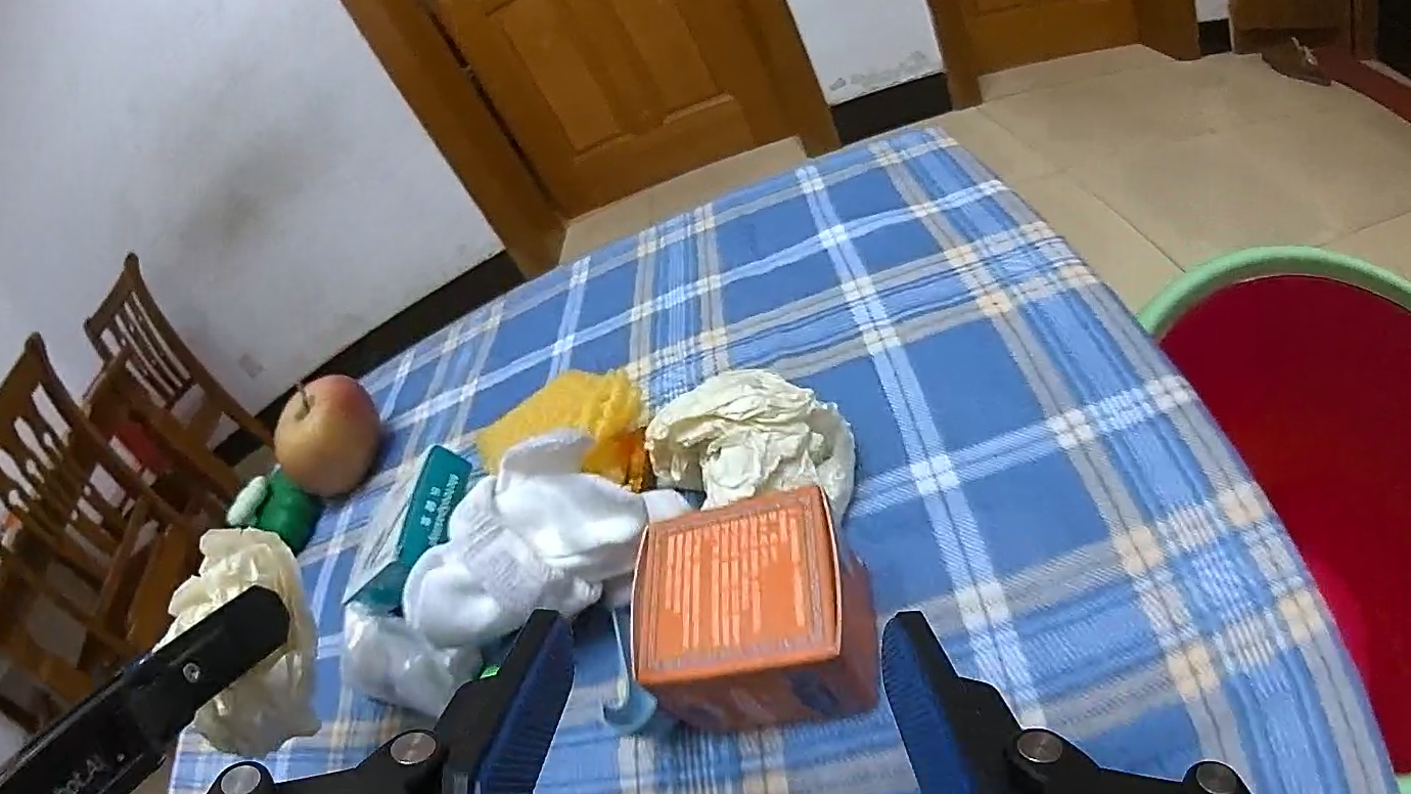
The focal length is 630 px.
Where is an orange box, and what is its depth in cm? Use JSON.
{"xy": [756, 628], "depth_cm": 13.2}
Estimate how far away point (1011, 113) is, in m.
1.415
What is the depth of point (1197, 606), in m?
0.130
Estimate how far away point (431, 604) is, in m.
0.166
